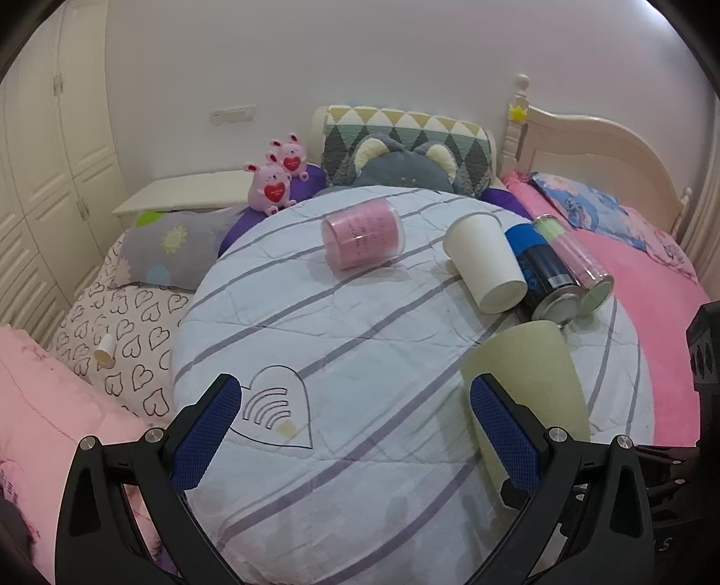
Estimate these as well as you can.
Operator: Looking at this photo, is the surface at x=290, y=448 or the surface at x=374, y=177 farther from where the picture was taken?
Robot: the surface at x=374, y=177
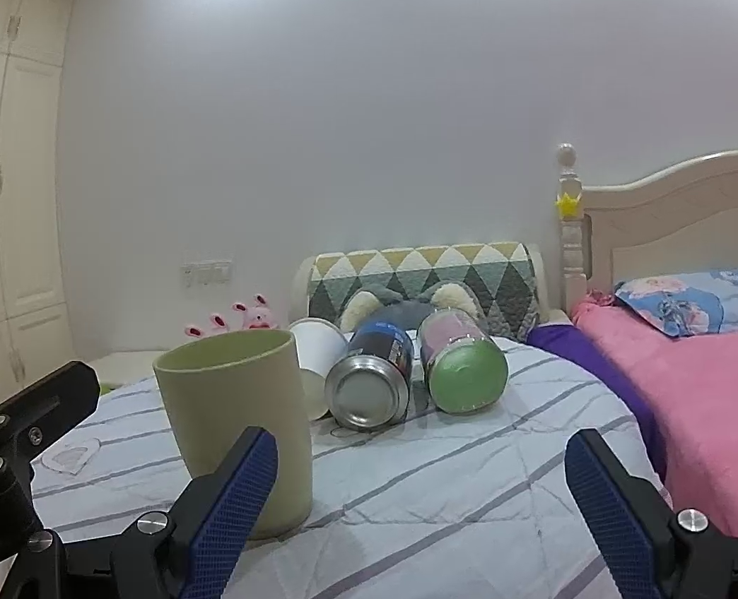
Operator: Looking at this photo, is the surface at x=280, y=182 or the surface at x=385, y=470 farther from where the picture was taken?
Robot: the surface at x=280, y=182
